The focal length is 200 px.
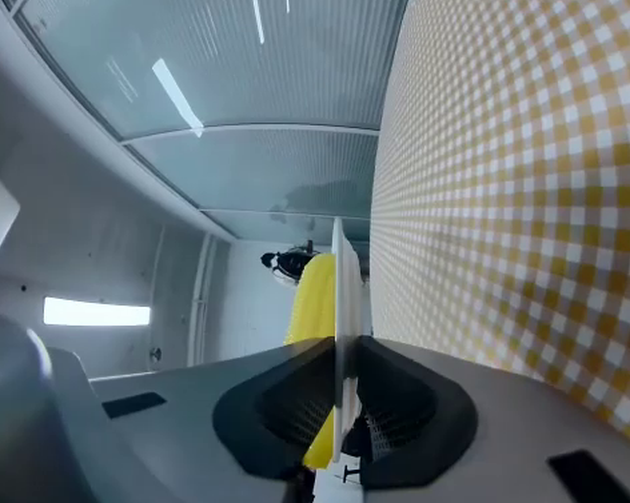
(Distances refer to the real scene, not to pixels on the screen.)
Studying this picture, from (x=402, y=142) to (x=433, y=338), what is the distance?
16.47 inches

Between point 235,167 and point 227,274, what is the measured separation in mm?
2293

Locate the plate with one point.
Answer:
(343, 284)

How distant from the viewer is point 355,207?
1.710 meters

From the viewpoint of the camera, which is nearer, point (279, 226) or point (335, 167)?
point (335, 167)

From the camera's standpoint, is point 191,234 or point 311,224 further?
point 191,234

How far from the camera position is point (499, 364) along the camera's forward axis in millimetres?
115

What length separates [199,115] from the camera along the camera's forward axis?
0.866 meters

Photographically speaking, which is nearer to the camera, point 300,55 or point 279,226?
point 300,55

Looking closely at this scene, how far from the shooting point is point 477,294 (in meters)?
0.158

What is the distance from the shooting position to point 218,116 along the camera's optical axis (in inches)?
34.54

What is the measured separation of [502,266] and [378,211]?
557 mm

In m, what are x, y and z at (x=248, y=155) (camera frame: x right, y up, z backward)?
(-0.425, 0.588, -1.176)

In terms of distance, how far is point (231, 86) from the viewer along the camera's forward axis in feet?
2.303

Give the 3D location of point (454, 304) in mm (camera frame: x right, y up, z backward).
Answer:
(159, -65, -197)

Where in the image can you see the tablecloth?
[587,166]

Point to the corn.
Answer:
(310,300)

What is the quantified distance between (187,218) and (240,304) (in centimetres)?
151.3

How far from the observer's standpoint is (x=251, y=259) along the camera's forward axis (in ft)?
10.560

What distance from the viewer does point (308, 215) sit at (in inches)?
78.02
